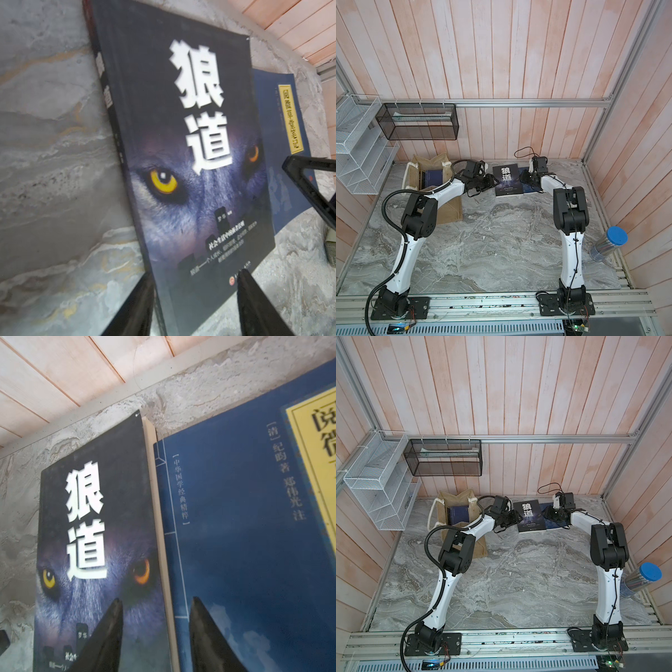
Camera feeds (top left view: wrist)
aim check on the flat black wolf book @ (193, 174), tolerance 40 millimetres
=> Yes
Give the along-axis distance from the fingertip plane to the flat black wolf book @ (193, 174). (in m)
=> 0.060
